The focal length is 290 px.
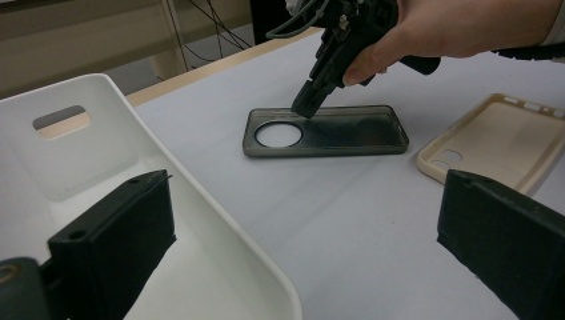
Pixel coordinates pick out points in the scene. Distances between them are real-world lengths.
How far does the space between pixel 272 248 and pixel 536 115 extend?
31.7cm

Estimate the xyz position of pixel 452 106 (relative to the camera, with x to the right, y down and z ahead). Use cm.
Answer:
(20.3, -6.5, 34.3)

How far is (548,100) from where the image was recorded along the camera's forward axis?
1.093 ft

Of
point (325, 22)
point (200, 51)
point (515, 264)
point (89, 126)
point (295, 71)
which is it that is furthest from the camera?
point (200, 51)

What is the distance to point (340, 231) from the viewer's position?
8.76 inches

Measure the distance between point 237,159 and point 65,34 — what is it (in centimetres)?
146.7

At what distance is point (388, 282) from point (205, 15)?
68.84 inches

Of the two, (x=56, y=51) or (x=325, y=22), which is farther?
(x=56, y=51)

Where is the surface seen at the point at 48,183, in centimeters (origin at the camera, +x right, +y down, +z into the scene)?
(-21.3, 2.1, 26.2)

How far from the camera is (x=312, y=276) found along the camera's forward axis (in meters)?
0.195

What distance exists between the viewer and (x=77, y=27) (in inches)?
51.19

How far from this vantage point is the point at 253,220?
0.775ft

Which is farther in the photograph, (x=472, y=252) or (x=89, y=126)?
(x=89, y=126)

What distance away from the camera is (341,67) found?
0.849 feet

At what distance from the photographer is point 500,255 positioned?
73 millimetres

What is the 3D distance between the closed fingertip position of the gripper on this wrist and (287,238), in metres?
0.120

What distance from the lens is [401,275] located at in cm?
19.2

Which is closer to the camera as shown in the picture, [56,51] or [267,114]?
[267,114]

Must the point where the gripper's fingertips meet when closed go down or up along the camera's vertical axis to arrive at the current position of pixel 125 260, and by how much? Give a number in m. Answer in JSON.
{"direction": "down", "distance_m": 0.017}

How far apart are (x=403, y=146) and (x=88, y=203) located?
0.304 m

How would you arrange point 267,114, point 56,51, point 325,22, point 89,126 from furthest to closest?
point 56,51
point 267,114
point 89,126
point 325,22

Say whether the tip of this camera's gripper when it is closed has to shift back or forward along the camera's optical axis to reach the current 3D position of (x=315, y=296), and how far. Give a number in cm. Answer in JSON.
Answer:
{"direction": "forward", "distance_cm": 7.2}

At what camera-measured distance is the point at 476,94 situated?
0.357m

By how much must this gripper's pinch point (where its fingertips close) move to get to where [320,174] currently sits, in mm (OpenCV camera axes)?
(26, 5, 160)

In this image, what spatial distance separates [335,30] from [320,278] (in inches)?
8.22

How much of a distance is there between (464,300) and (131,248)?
19.5 centimetres

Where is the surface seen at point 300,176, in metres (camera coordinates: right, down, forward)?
(0.017, 0.015, 0.272)
